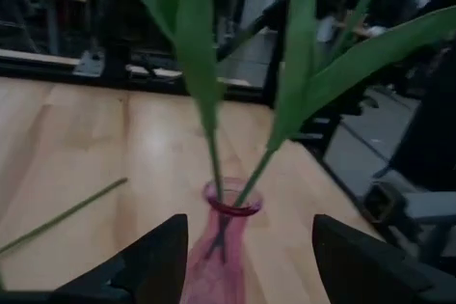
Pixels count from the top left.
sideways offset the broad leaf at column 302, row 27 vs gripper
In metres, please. To line the gripper up with the broad leaf at column 302, row 27, it needs to move 0.026 metres to the right.
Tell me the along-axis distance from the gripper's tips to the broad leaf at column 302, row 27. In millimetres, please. The approach depth from the fingertips to the broad leaf at column 302, row 27 is about 69 millimetres.
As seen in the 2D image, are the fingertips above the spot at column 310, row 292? Yes.
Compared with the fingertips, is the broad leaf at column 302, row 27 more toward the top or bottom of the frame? The broad leaf at column 302, row 27 is closer to the top edge than the fingertips.
